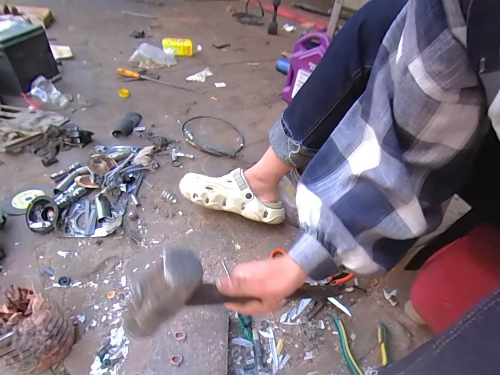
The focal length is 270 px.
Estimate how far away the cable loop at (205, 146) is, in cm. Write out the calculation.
Edge pixels: (181, 127), (245, 143)
Actual size across the line of sight ~ 22.1 cm
Size in the image = sqrt((245 - 181)**2 + (143 - 127)**2) = 66 px
Distance = focal length * actual size / size in the image = 270 * 22.1 / 66 = 90.4 cm
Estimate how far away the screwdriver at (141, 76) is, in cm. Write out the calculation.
Edge pixels: (117, 73), (198, 91)
Actual size across the line of sight ~ 33.5 cm
Size in the image = sqrt((198 - 117)**2 + (91 - 73)**2) = 83 px
Distance = focal length * actual size / size in the image = 270 * 33.5 / 83 = 109.0 cm
